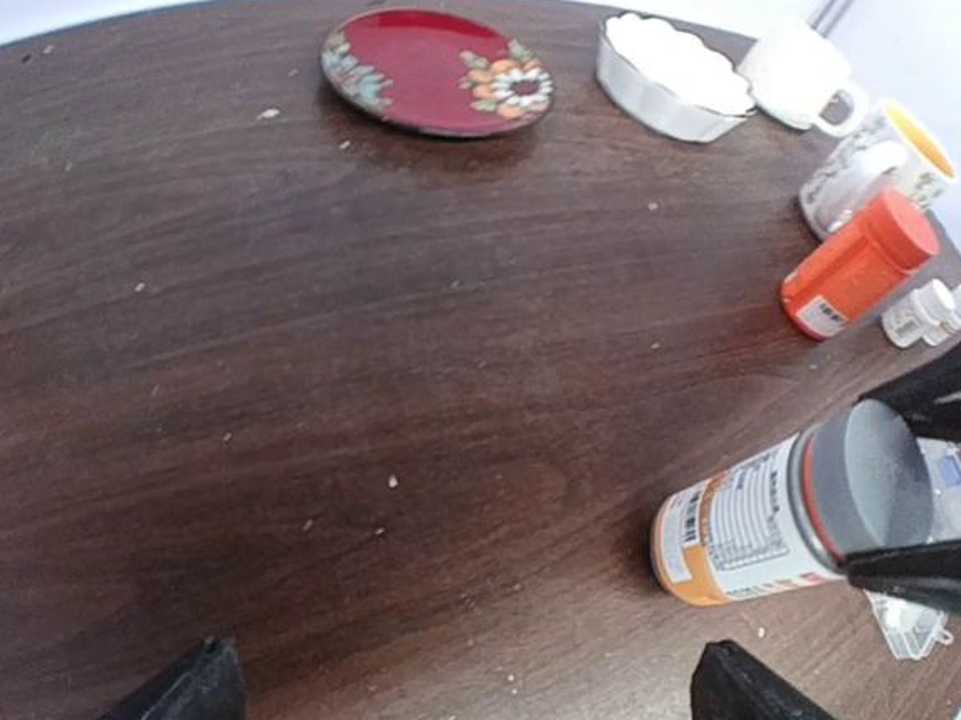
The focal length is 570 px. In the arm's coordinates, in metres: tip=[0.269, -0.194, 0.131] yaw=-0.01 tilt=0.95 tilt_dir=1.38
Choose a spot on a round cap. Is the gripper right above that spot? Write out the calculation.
Round cap: at (891, 219)
Where the gripper would land: (394, 674)
Gap right in the image ≈ 0.249 m
Gap up in the image ≈ 0.207 m
Image right, in the arm's axes = (cos(yaw), sin(yaw)) = (cos(-0.01), sin(-0.01)) = (1.000, -0.010)
Image up, in the arm's axes = (-sin(yaw), cos(yaw)) = (0.010, 1.000)
Move = gap right × image right + gap up × image up = 0.249 × (1.000, -0.010) + 0.207 × (0.010, 1.000) = (0.251, 0.205) m
Goal = tip + move = (0.269, -0.194) + (0.251, 0.205) = (0.520, 0.011) m
Distance to move = √(0.251² + 0.205²) = 0.324 m
Lined up (within 0.02 m)? 0.324 ≥ 0.02, so no
